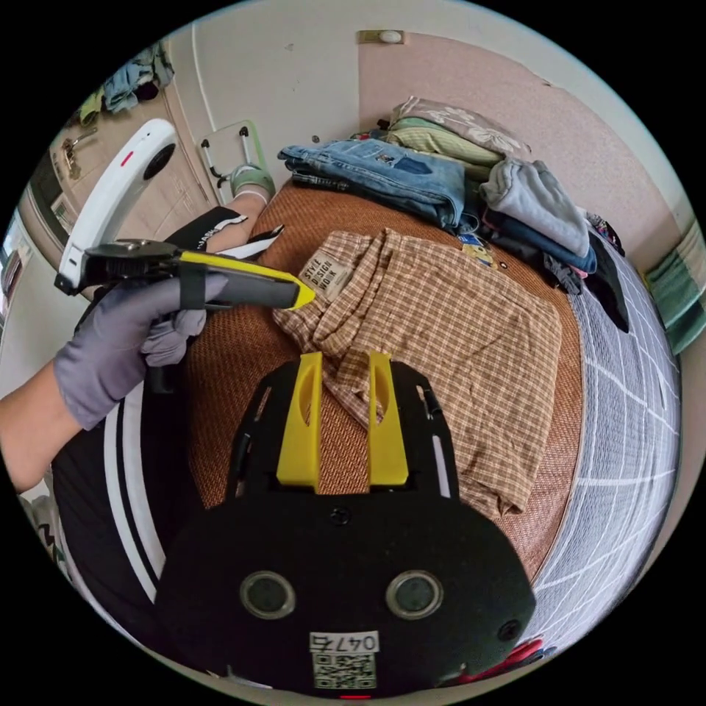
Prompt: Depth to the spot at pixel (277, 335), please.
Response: 24.6 centimetres.

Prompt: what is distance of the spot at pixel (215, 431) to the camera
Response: 20.8 centimetres.

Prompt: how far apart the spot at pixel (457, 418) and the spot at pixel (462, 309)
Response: 12.7 centimetres.

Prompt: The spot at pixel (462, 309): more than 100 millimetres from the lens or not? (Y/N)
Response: Y.

